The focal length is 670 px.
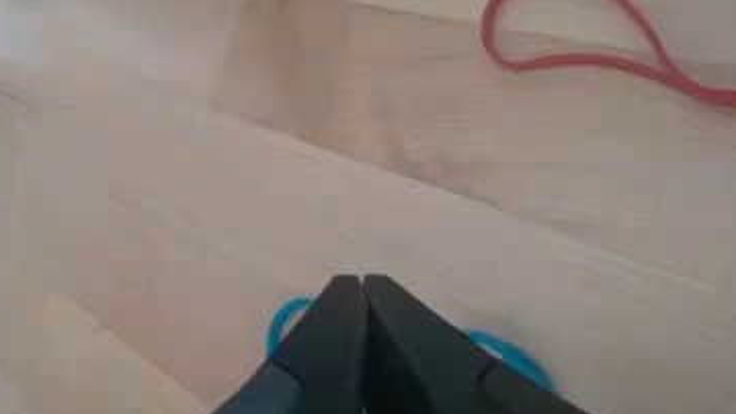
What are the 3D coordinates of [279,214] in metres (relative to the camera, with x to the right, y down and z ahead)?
(-0.029, 0.002, 0.216)

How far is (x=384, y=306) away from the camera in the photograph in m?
0.095

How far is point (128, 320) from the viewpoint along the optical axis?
244 millimetres

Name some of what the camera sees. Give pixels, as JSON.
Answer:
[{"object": "blue band", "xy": [511, 359]}]

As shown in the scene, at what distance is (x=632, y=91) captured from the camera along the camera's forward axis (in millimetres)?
167

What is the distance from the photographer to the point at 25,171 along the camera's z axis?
300 millimetres

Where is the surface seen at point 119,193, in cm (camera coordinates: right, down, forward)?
(-10.1, -0.5, 26.1)

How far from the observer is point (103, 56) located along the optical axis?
0.933 feet

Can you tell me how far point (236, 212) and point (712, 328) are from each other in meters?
0.143

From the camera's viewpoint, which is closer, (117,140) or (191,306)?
(191,306)

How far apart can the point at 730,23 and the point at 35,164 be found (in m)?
0.276

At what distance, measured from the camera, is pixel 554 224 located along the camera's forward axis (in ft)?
0.561

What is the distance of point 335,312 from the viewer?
0.090 meters

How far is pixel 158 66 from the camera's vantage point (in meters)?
0.262

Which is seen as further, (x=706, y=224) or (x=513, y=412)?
(x=706, y=224)

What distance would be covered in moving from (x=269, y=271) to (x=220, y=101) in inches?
2.72

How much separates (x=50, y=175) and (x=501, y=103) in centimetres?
20.8
